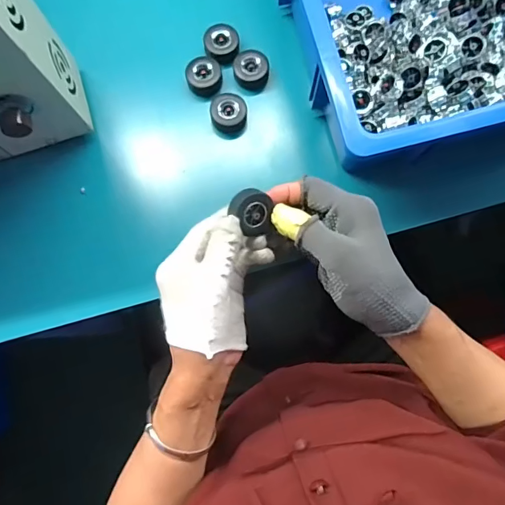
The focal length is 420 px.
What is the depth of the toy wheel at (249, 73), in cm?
44.3
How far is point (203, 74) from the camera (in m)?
0.428
